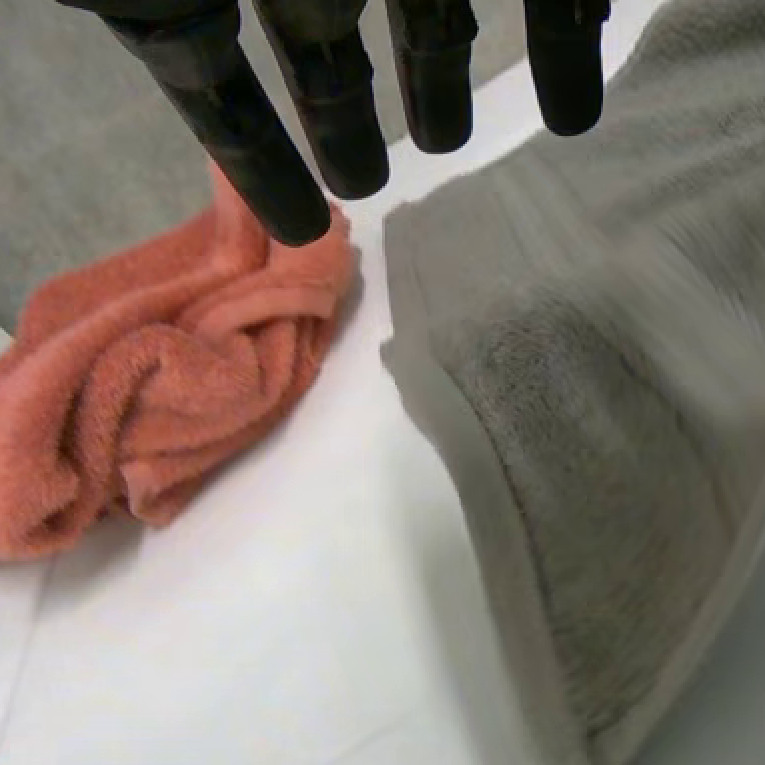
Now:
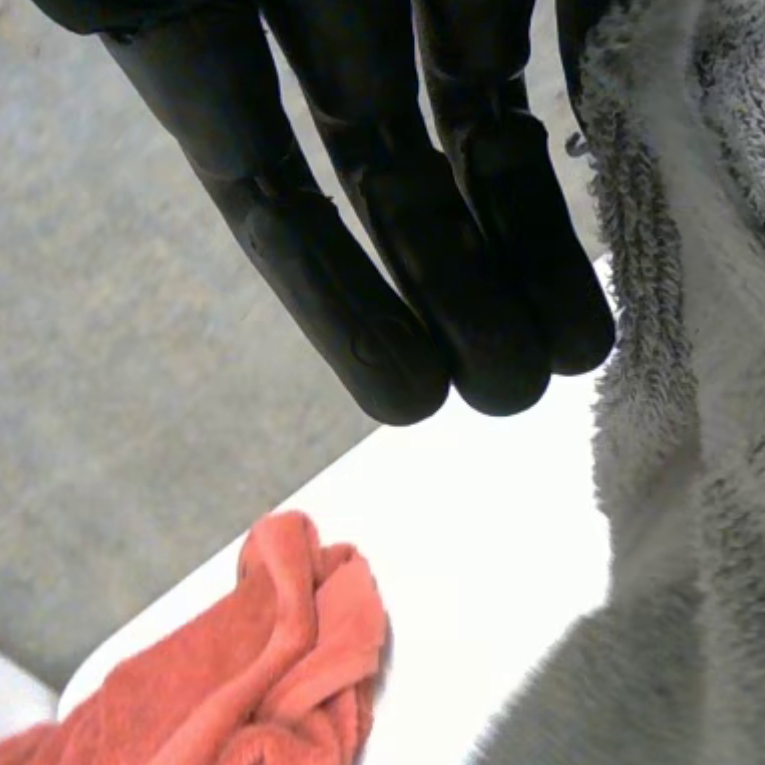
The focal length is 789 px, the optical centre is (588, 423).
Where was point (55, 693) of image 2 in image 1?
hidden
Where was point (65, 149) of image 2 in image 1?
out of view
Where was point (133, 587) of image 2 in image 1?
hidden
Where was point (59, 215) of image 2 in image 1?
out of view
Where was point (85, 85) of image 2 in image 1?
out of view
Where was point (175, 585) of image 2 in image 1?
hidden
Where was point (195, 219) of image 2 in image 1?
out of view
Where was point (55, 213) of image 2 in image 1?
out of view
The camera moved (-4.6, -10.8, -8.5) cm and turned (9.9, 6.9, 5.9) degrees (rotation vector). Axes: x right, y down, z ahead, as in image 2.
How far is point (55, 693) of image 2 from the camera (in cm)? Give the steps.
Same point in image 1: hidden, so can't triangulate
Estimated depth: about 63.9 cm
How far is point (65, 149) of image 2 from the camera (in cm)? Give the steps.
Same point in image 1: out of view, so can't triangulate
Estimated depth: about 55.2 cm
